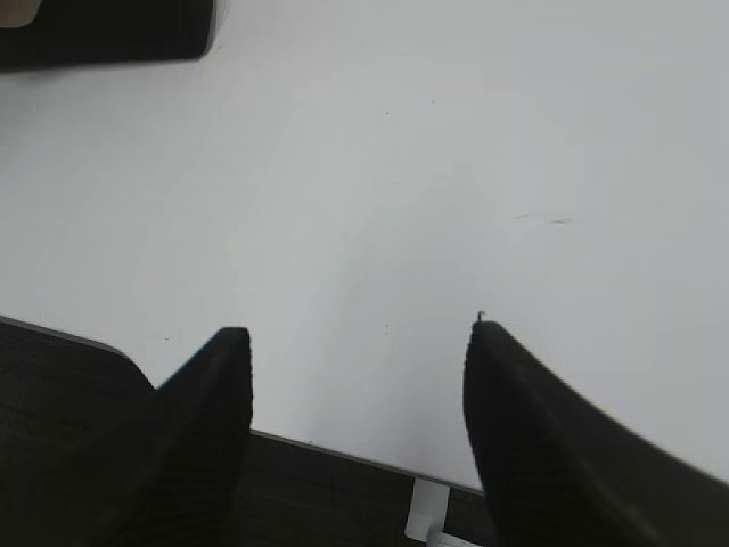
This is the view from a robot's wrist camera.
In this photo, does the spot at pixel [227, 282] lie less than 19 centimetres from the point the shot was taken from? no
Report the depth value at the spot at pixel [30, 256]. 33.4 centimetres
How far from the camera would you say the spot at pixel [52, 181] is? 35.7 centimetres
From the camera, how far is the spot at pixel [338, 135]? 39.2 centimetres
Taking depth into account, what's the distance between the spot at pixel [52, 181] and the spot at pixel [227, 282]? 13.2 centimetres
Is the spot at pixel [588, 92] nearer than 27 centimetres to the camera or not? no
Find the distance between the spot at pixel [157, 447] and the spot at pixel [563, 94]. 42.1 centimetres
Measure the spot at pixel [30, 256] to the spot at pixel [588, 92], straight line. 40.1 centimetres
